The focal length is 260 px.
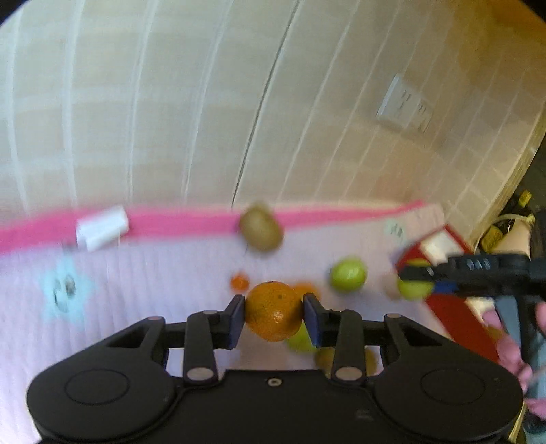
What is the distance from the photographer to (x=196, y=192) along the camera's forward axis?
0.311m

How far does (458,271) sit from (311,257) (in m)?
0.213

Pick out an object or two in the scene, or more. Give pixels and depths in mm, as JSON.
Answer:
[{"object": "white quilted mat", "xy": [143, 283], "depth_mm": 240}, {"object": "white tag", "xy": [101, 229], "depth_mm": 232}, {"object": "red box", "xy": [450, 307], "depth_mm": 344}, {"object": "socket", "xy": [404, 109], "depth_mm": 369}]

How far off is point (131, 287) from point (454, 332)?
488 mm

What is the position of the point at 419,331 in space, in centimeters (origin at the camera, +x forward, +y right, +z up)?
(7.8, 5.3, -3.4)

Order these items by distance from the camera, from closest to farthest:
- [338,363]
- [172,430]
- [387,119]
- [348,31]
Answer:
1. [172,430]
2. [338,363]
3. [348,31]
4. [387,119]

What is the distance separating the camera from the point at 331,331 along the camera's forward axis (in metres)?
0.100

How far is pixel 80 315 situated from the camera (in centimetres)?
18.3

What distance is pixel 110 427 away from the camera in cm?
3.4

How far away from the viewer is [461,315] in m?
0.328

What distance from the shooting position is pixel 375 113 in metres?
0.354

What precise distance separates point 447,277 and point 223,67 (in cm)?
30.7

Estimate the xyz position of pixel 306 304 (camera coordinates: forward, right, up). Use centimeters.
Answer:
(12.7, 1.6, -3.3)

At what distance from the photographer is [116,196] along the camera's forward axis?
0.254 metres

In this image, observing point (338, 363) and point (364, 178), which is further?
point (364, 178)

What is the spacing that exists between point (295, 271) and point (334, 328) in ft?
0.772

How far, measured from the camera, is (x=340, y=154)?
15.26 inches

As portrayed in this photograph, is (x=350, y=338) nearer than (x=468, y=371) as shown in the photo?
No
